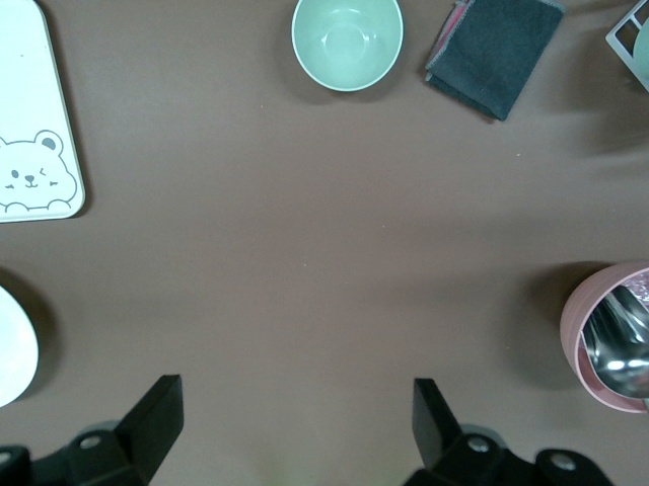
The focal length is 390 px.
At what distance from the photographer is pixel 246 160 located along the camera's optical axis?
509 millimetres

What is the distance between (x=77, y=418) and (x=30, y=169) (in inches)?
14.92

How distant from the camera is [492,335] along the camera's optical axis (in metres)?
0.570

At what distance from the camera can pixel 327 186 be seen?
1.698 feet

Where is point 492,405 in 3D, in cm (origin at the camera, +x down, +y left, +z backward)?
(24.7, -25.4, -59.8)

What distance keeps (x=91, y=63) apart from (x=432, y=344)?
58.7cm

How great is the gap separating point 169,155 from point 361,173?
9.83 inches

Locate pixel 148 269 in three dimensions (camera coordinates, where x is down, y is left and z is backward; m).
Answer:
(0.035, 0.248, -0.543)

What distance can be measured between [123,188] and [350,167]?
30.1 cm

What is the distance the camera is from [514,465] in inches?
4.03

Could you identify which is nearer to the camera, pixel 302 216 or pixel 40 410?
pixel 302 216

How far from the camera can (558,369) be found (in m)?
0.584

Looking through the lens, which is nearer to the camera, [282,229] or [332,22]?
[332,22]

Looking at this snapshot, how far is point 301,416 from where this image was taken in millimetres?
601

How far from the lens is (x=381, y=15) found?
45.5 centimetres

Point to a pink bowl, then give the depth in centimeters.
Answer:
(614,335), 51.9 centimeters

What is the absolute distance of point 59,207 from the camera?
51.8cm

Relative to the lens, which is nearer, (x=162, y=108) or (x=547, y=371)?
(x=162, y=108)
